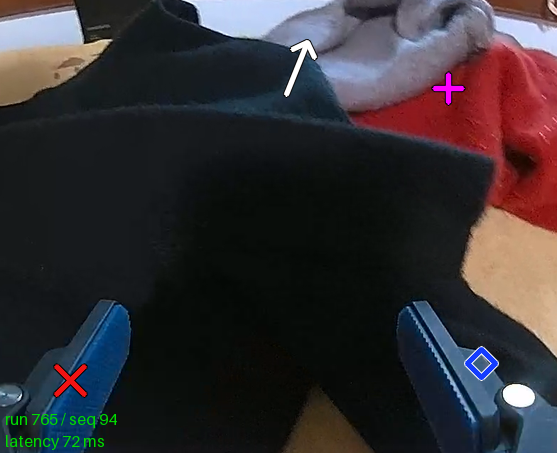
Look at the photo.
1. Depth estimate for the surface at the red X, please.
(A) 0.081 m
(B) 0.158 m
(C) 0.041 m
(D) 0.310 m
(A)
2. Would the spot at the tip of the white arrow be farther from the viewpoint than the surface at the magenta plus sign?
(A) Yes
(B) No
(A)
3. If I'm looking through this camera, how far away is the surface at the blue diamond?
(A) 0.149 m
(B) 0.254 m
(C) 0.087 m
(C)
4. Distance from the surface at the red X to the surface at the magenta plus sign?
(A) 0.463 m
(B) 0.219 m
(B)
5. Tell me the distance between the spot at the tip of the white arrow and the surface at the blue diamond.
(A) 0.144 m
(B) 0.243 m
(B)
